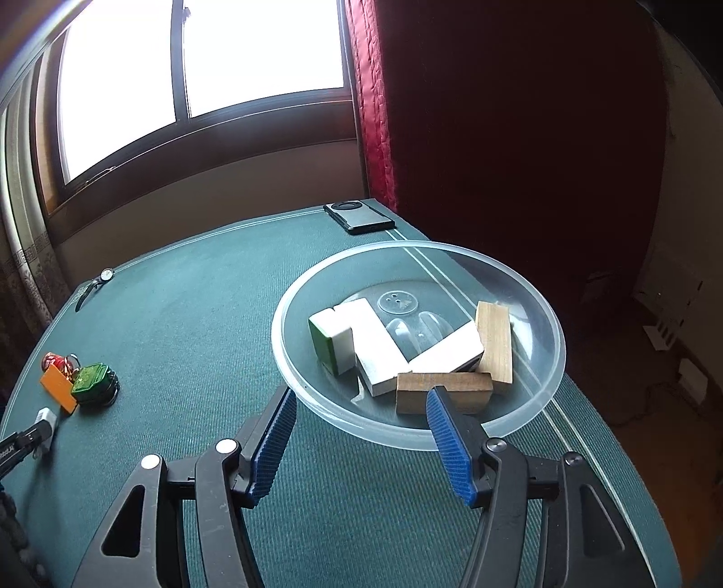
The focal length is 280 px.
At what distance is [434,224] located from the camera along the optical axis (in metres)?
0.509

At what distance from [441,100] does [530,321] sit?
0.419 metres

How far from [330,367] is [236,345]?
0.316ft

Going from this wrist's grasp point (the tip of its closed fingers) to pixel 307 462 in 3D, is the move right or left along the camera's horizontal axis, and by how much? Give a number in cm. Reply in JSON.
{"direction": "left", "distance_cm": 3.5}

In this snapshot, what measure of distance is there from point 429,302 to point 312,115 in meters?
0.588

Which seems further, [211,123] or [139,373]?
[211,123]

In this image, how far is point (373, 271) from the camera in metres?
0.291

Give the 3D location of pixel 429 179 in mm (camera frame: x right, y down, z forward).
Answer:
(122, -253, 456)

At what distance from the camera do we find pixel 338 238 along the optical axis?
39.4 cm

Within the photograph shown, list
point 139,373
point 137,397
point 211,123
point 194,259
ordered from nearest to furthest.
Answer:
point 137,397 < point 139,373 < point 194,259 < point 211,123

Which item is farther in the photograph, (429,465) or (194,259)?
(194,259)

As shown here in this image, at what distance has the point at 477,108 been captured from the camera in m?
0.386

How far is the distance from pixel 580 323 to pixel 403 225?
1009 millimetres

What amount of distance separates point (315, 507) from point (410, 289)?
8.54 inches

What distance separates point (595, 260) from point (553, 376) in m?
0.975

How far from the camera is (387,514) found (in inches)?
4.85

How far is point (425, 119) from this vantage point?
0.388 m

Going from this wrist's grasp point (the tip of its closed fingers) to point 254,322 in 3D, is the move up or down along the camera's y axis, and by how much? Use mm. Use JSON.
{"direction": "up", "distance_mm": 32}

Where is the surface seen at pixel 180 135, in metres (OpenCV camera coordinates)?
(-0.508, -0.505, 0.522)

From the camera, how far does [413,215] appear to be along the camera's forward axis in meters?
0.490

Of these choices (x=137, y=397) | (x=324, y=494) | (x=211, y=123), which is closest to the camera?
(x=324, y=494)

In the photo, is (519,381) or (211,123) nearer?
(519,381)

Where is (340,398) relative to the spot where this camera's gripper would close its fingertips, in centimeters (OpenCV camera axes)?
(-1.7, 1.8, 5.5)

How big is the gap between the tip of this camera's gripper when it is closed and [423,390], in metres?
0.043

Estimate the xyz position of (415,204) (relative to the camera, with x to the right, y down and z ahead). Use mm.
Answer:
(96, -210, 479)

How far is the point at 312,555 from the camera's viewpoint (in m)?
0.105

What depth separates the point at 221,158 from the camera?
1.767 feet
